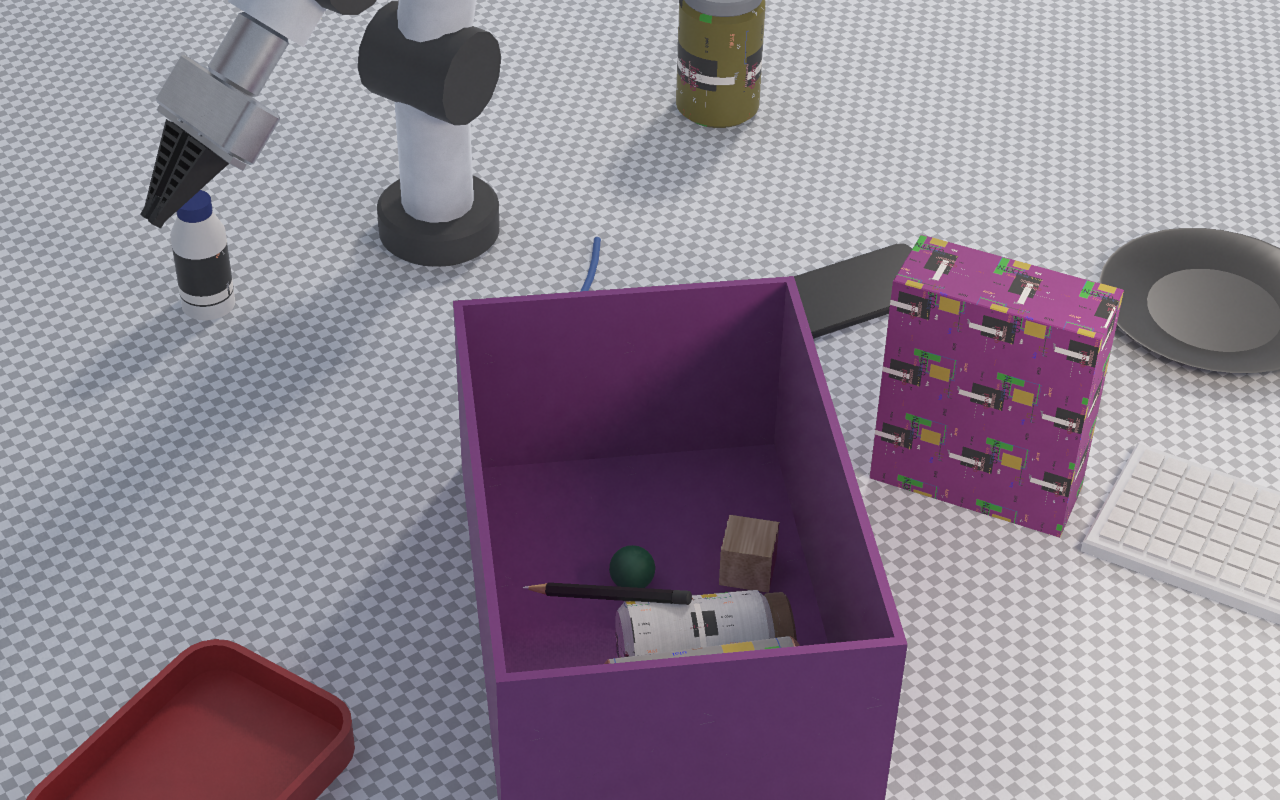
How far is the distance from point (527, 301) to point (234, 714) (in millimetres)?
370

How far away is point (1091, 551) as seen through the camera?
1640 millimetres

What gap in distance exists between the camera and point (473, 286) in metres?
1.884

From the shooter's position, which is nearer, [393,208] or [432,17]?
[432,17]

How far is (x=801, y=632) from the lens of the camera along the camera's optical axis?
5.168ft

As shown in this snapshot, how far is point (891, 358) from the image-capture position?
1619mm

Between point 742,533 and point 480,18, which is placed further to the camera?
point 480,18

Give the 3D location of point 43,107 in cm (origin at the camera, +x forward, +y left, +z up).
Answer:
(208.6, 58.4, 28.6)

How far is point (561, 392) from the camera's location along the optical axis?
166.2 cm

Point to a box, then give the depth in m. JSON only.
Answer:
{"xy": [992, 383], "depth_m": 1.592}

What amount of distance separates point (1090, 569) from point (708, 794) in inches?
15.47

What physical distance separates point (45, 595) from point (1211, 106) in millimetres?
1223

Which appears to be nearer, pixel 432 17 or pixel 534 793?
pixel 534 793

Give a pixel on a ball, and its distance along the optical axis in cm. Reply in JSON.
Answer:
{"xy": [632, 567], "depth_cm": 158.1}

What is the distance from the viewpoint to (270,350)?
5.950ft

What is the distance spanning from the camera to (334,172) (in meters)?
2.011

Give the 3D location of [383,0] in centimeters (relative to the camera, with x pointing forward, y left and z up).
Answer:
(224.7, 27.1, 42.1)

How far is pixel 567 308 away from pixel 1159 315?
1.866 feet

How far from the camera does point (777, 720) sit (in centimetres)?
137.5
